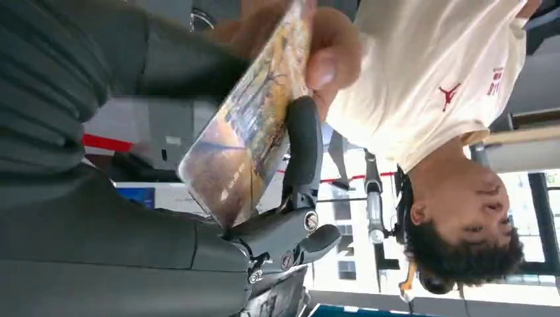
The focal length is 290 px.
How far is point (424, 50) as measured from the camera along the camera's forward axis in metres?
0.536

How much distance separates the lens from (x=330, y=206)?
5.252 metres
